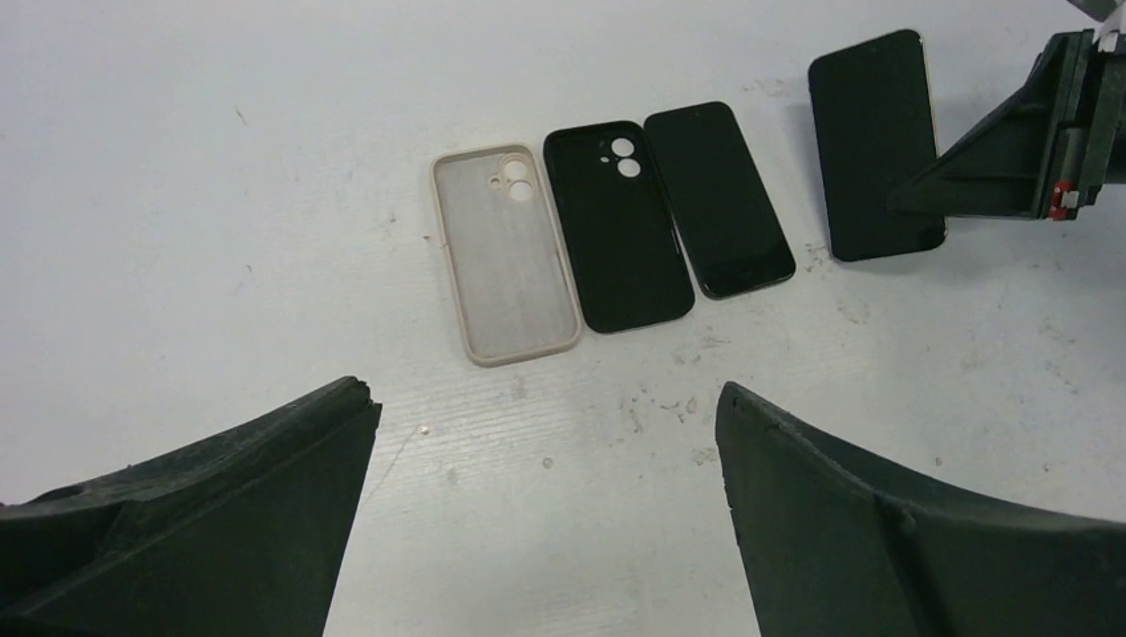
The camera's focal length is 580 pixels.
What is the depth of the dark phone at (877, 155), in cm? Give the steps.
Real size ≈ 14.4 cm
Endpoints: (863, 42), (890, 255)
Size in pixels = sqrt((890 - 863)^2 + (255 - 42)^2) = 215 px
Depth = focal length * real size / size in pixels = 580 * 14.4 / 215 = 38.8 cm
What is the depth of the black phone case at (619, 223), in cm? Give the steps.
Real size ≈ 7.6 cm
Endpoints: (565, 237), (668, 212)
Size in pixels = sqrt((668 - 565)^2 + (237 - 212)^2) = 106 px
Depth = focal length * real size / size in pixels = 580 * 7.6 / 106 = 41.6 cm
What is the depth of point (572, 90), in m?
0.432
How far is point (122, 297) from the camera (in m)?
0.356
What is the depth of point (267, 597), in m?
0.099
